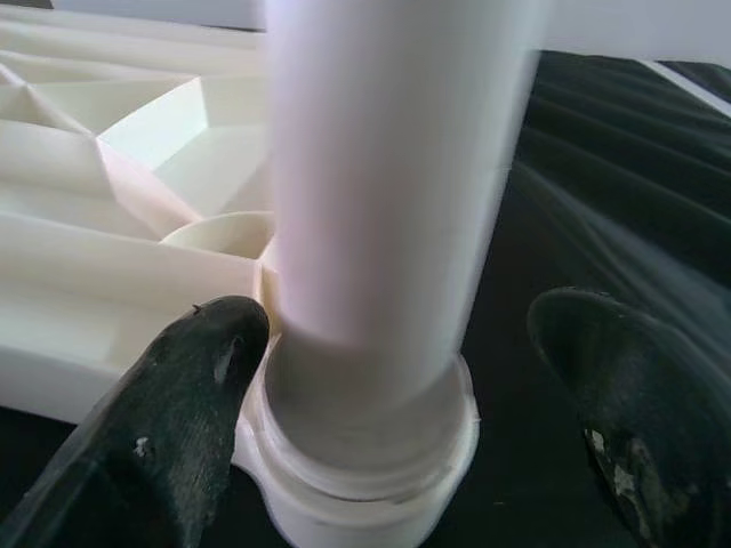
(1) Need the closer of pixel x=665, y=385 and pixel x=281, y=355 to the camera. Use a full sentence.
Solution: In this photo, of pixel x=665, y=385 and pixel x=281, y=355, the one closer to the camera is pixel x=665, y=385.
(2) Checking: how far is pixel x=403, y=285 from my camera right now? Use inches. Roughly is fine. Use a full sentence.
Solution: The camera depth at pixel x=403, y=285 is 3 in.
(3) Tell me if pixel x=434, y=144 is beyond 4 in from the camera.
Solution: no
